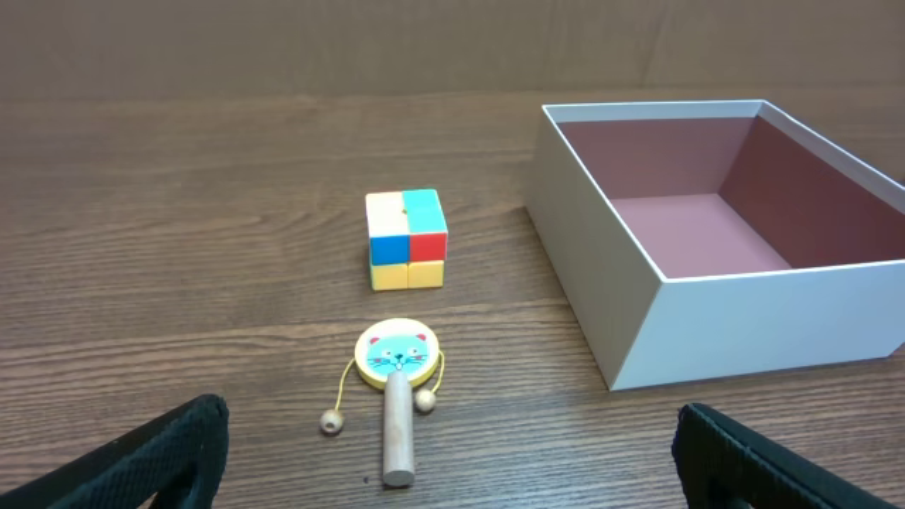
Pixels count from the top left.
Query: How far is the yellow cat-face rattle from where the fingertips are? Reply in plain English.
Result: The yellow cat-face rattle is 6.9 inches away.
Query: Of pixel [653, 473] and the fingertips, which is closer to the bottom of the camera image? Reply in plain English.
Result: Pixel [653, 473] is nearer the bottom of the camera image than the fingertips.
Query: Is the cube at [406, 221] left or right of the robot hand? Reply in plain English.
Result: Left, I think.
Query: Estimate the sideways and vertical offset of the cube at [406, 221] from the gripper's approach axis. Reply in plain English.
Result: The gripper should go 1.2 inches left and 1.5 inches down.
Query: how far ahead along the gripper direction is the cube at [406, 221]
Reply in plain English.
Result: 8.1 inches forward.
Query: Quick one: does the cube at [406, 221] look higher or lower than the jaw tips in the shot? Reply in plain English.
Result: The cube at [406, 221] is higher in the shot.
